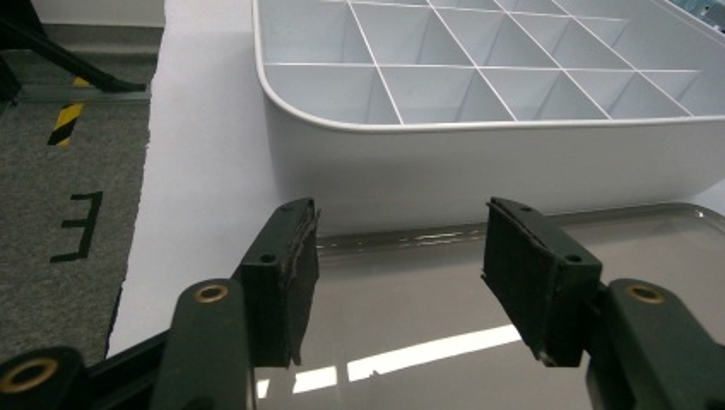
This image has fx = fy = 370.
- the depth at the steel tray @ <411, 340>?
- 6.5in
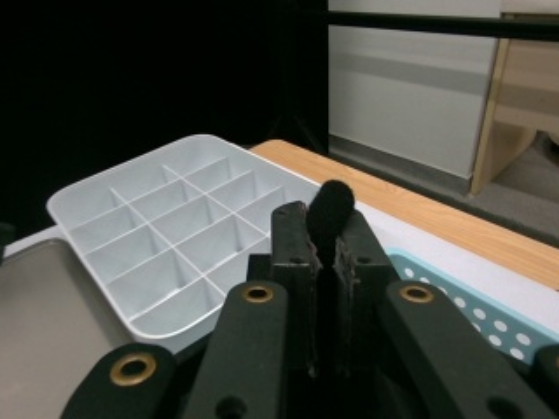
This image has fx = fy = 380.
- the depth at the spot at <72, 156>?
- 43.4in
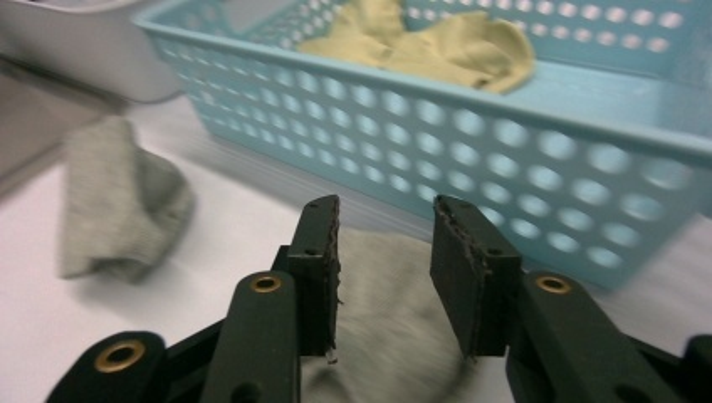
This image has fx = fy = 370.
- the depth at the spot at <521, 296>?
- 2.7in
